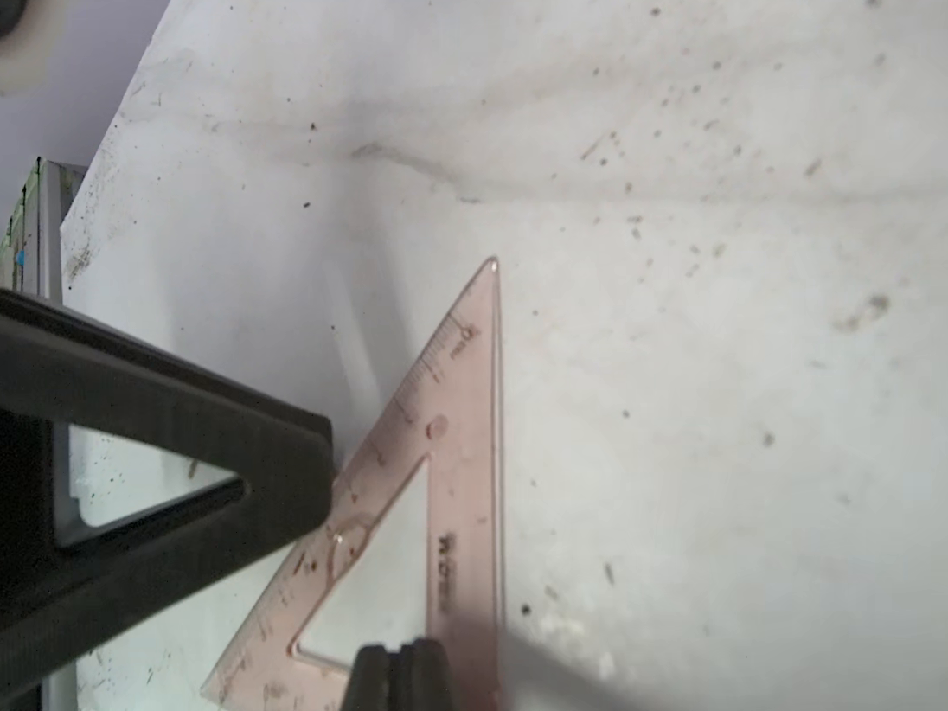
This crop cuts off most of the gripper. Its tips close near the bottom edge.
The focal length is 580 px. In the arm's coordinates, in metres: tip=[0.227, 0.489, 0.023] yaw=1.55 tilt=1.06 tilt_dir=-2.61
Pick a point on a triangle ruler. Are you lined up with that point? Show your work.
Triangle ruler: pixel (275, 684)
Spot straight below the gripper: (432, 671)
Gap right in the image ~ -0.046 m
Gap up in the image ~ -0.006 m
Image right, in the arm's axes = (cos(yaw), sin(yaw)) = (cos(1.55), sin(1.55)) = (0.021, 1.000)
Image up, in the arm's axes = (-sin(yaw), cos(yaw)) = (-1.000, 0.021)
Move = gap right * image right + gap up * image up = -0.046 * (0.021, 1.000) + (-0.006) * (-1.000, 0.021) = (0.005, -0.046) m
New position = tip + move = (0.227, 0.489) + (0.005, -0.046) = (0.232, 0.443) m
Length of the move = sqrt(0.005**2 + (-0.046)**2) = 0.046 m
Lined up (within 0.02 m)? 0.046 >= 0.02, so no
